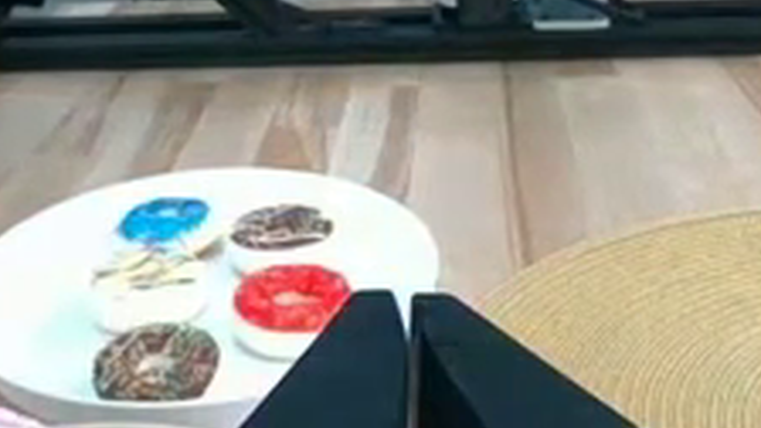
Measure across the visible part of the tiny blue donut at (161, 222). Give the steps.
Physical size ≈ 3.8 cm
Edge pixels: (120, 222), (205, 222)
Size in pixels = 205 - 120 = 85 px
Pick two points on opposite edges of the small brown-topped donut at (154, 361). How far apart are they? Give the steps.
Physical size ≈ 4.4 cm
Edge pixels: (96, 361), (219, 361)
Size in pixels = 219 - 96 = 123 px
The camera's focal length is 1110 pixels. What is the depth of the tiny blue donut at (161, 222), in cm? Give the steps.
Distance from the camera = focal length · physical size / size in pixels = 1110 · 3.8 / 85 = 49.6 cm
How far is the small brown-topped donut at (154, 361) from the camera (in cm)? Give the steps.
Distance from the camera = focal length · physical size / size in pixels = 1110 · 4.4 / 123 = 39.7 cm
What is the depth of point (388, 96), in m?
0.699
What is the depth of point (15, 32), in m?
0.818
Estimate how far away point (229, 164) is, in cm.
61.2
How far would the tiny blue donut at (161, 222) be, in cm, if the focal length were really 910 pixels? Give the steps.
Distance from the camera = focal length · physical size / size in pixels = 910 · 3.8 / 85 = 40.7 cm
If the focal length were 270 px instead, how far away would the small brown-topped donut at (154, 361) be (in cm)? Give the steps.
Distance from the camera = focal length · physical size / size in pixels = 270 · 4.4 / 123 = 9.7 cm
